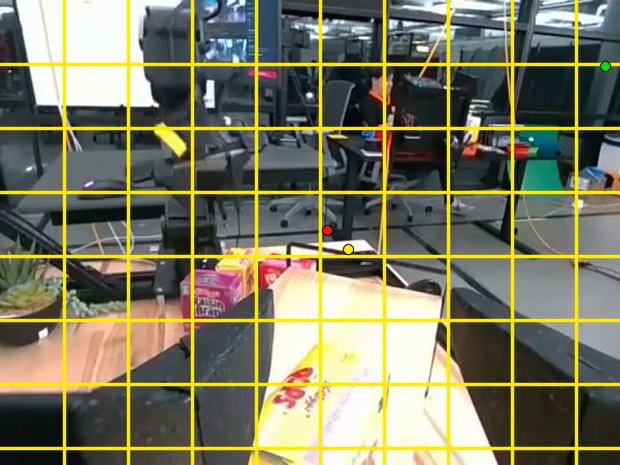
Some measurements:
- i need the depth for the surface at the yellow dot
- approx. 0.96m
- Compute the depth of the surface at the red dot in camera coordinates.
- approx. 3.38m
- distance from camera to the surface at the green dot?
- approx. 4.39m
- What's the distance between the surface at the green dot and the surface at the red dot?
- approx. 3.69m
